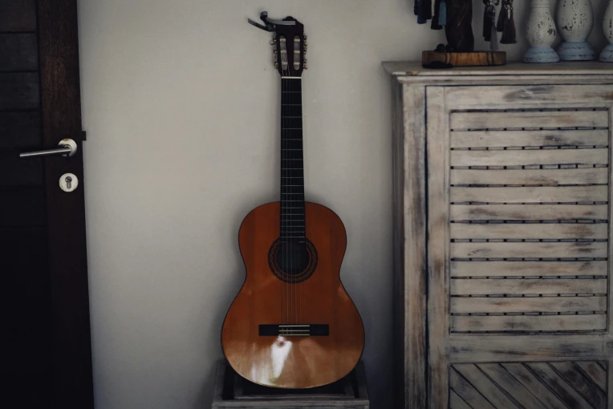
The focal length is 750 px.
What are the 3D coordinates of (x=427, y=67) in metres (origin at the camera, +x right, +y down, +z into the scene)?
(0.39, -0.44, 2.42)

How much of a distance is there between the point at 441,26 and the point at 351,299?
104 cm

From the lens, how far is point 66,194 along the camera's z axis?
8.84 feet

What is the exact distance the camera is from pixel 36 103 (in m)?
2.62

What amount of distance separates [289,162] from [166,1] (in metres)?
0.76

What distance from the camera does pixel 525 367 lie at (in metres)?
2.49

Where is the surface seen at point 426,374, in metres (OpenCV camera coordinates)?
(0.40, 0.57, 2.51)

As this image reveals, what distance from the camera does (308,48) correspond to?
2777mm

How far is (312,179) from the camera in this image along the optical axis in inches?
112

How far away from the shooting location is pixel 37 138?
8.67 feet

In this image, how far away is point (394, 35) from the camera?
9.10ft

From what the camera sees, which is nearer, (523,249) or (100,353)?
(523,249)

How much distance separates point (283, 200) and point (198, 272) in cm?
50

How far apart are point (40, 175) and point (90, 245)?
0.36 m

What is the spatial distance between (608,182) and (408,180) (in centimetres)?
63

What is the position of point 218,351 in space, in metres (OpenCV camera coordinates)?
(-0.34, 0.58, 2.95)

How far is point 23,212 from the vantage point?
267 cm

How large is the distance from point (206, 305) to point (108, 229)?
0.47 meters

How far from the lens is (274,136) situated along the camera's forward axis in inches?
111

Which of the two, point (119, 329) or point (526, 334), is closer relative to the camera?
point (526, 334)

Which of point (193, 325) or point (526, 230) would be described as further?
point (193, 325)
